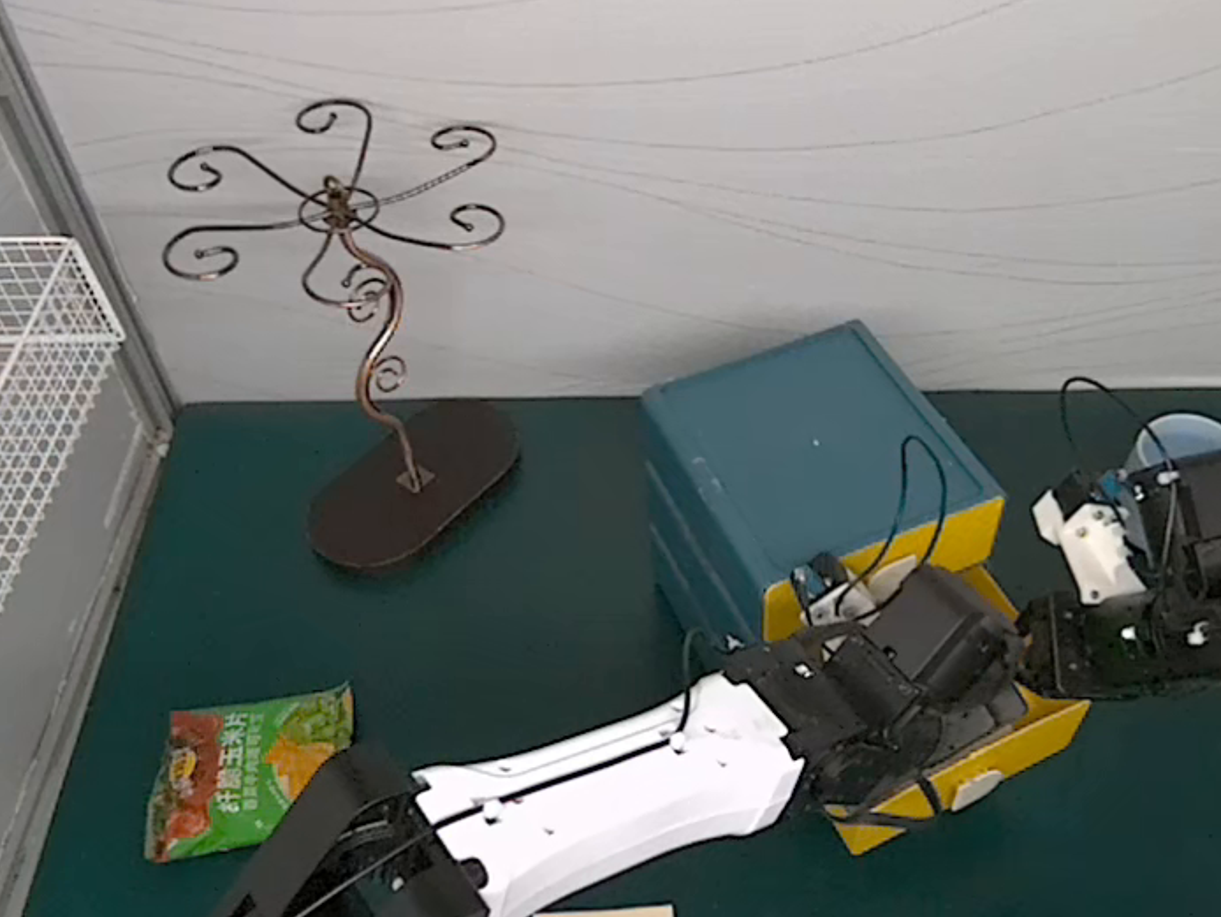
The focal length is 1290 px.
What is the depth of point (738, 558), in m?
0.84
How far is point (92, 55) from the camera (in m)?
0.99
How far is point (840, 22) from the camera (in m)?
0.98
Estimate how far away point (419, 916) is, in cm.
46.2
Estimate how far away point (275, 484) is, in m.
1.16
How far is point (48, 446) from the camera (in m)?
0.74
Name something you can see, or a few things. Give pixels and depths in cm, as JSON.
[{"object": "brown metal jewelry stand", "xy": [398, 507], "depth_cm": 113.0}]
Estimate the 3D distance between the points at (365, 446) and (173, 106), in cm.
32.5
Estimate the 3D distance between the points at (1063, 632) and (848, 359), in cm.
28.1
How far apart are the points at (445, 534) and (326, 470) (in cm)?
13.7
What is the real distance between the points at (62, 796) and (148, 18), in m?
0.59
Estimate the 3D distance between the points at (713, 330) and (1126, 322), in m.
0.40
